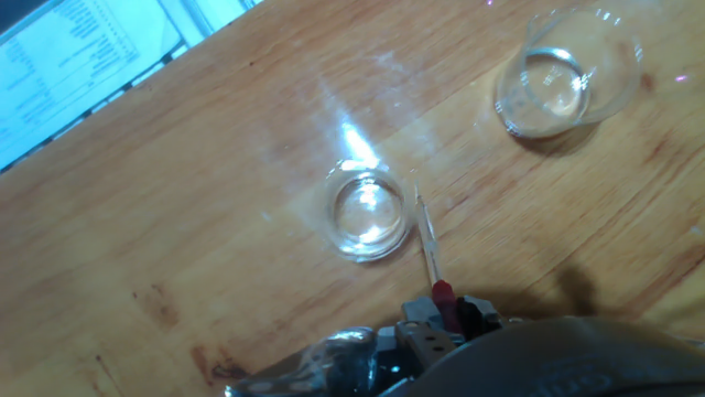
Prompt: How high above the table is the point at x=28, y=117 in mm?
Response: 0 mm.

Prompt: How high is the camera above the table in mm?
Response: 441 mm.

